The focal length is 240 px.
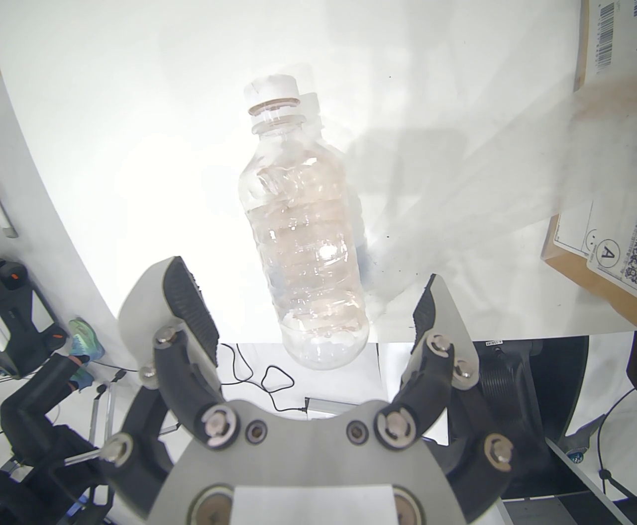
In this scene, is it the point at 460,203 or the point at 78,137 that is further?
the point at 78,137

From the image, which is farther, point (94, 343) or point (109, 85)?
point (94, 343)

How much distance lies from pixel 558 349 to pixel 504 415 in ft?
0.70

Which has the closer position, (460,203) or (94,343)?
(460,203)

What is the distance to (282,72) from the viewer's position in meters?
0.15

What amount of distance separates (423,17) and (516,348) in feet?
2.44

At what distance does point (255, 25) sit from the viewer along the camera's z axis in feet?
0.46

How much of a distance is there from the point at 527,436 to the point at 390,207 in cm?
78.6

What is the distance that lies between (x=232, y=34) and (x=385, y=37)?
0.322 feet

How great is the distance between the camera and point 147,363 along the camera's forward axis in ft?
0.26

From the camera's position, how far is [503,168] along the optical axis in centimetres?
14.9

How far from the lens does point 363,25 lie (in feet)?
0.43

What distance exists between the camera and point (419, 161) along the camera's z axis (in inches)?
6.22

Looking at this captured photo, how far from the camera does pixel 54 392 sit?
1.09 meters

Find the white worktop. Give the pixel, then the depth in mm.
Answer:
[124, 124], 183 mm

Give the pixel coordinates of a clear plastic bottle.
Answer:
(304, 238)

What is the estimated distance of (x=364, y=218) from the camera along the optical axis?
18.1cm

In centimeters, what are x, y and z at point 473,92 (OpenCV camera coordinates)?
(9.9, -10.5, 13.6)

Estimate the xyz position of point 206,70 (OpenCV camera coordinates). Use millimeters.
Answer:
(-72, -135, 157)
